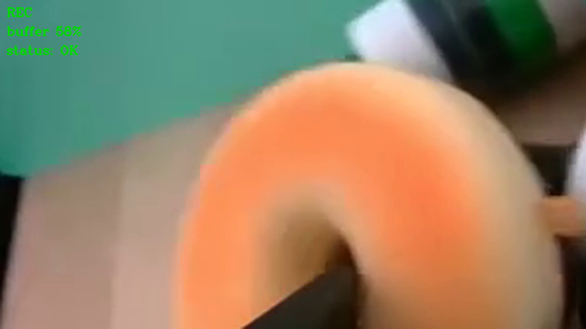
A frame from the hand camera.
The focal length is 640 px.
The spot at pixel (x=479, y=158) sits 8.8 centimetres from the camera.
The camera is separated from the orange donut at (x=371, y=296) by 9.5 centimetres.
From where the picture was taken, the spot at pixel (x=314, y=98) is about 10.6 centimetres away.
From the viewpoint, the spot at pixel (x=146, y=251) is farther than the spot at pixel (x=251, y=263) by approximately 6.9 centimetres.
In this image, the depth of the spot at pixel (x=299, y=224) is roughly 10.7 centimetres.
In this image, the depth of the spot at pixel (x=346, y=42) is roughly 17.0 centimetres.
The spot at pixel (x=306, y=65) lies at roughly 17.7 centimetres from the camera.
